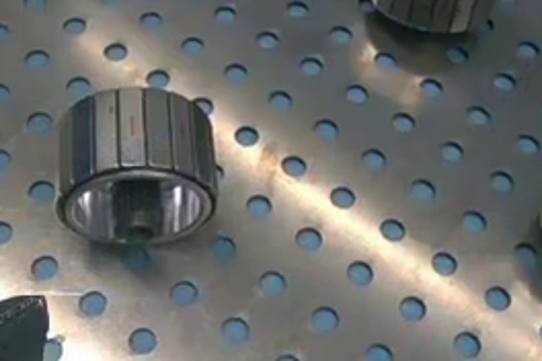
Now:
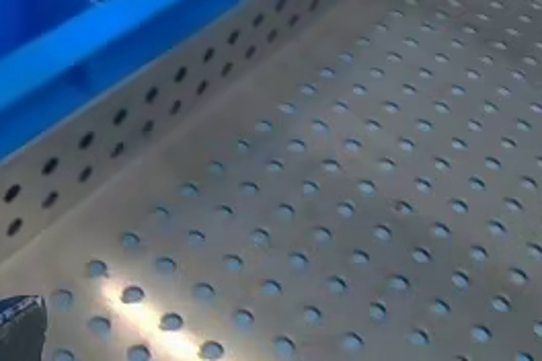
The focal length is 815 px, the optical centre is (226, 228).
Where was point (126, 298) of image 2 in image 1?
out of view
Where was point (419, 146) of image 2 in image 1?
out of view
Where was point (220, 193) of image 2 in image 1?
out of view
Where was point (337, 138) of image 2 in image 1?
out of view
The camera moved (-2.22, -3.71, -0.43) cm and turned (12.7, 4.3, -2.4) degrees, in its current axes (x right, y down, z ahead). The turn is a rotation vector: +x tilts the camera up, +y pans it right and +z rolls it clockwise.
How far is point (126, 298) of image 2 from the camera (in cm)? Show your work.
Same point in image 1: out of view, so can't triangulate
Estimated depth: about 24.9 cm
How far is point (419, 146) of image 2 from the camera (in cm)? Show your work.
Same point in image 1: out of view, so can't triangulate
Estimated depth: about 31.7 cm
